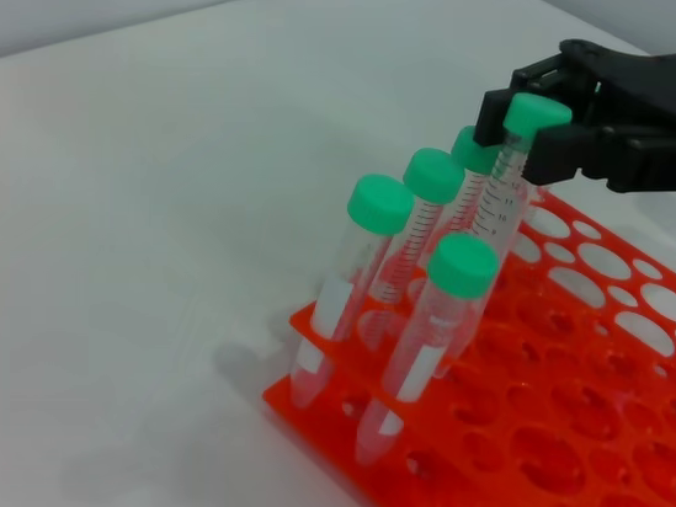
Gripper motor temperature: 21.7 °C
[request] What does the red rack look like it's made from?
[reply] It looks like it's made of plastic.
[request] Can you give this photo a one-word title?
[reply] Tubes
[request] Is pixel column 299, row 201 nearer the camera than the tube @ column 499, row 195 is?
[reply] No
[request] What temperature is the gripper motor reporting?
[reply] 21.7 °C
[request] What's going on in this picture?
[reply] A black gripper is holding one of several clear, green-capped tubes at a red rack on a pale surface.
